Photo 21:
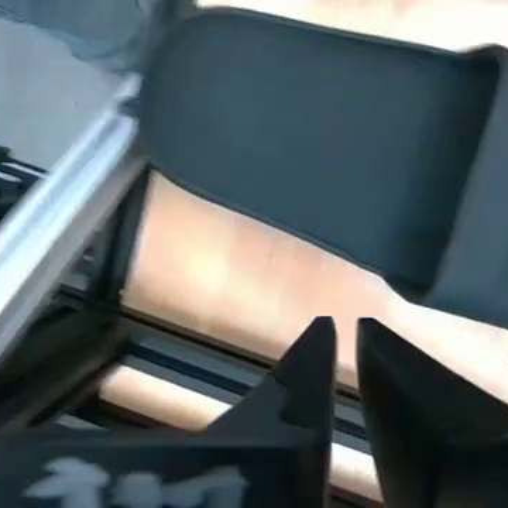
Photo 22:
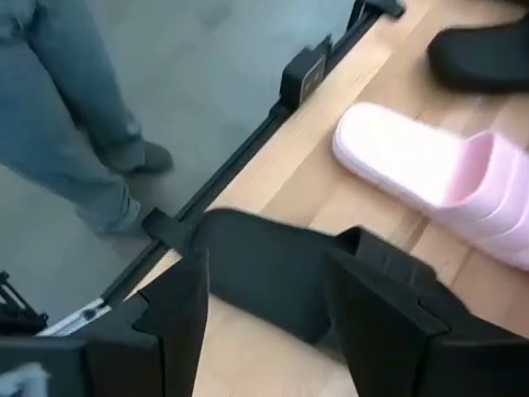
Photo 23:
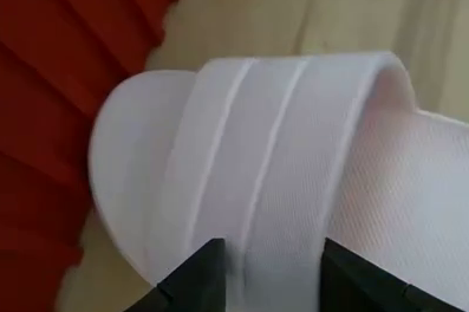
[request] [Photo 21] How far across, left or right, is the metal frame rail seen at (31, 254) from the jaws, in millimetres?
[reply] Left 105 millimetres
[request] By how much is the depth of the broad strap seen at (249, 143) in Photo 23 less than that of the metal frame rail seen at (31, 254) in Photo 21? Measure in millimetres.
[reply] 49 millimetres
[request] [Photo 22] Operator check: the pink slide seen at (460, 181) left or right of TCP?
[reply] Right
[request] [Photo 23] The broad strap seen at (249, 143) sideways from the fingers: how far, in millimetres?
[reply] Left 4 millimetres
